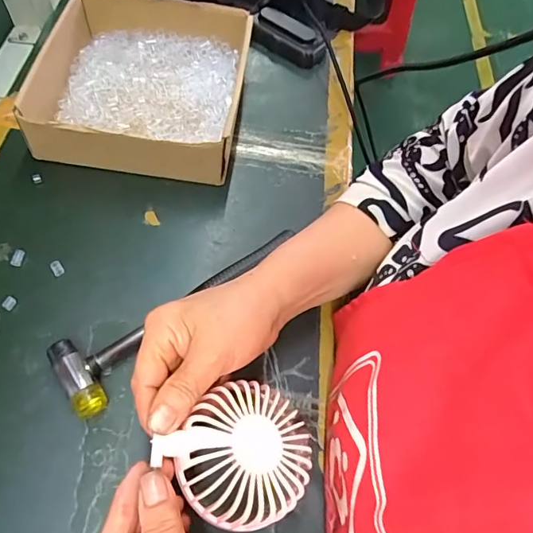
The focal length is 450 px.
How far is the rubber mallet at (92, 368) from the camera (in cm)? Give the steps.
Edge pixels: (48, 354), (292, 235)
True span ≈ 23.3 cm
Span in pixels = √((292 − 48)² + (354 − 235)²) = 271 px
Depth = focal length × true span ÷ span in pixels = 450 × 23.3 ÷ 271 = 38.7 cm
